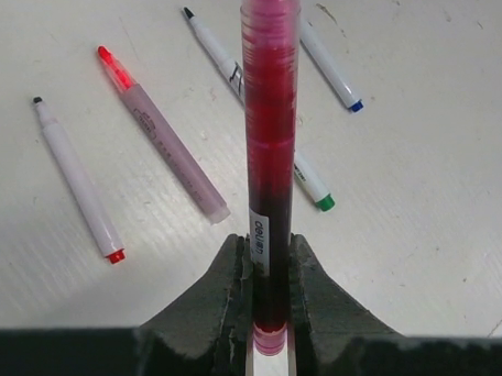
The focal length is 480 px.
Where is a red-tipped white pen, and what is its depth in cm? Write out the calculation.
Position in the image: (78, 179)
Edge pixels: (35, 97), (118, 262)
Span in the image = √((118 − 35)² + (262 − 97)²) = 185 px
Actual span ≈ 8.7 cm
Depth = focal length × actual span ÷ span in the image = 480 × 8.7 ÷ 185 = 22.6 cm
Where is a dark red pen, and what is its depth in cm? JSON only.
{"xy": [270, 80], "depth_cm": 8.3}
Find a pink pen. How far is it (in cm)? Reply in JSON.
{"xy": [163, 141], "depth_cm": 24.0}
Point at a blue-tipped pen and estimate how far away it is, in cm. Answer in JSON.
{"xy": [328, 69], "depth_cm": 28.6}
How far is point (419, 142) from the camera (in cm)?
31.1
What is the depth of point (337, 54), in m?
0.30
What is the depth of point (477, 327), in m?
0.31
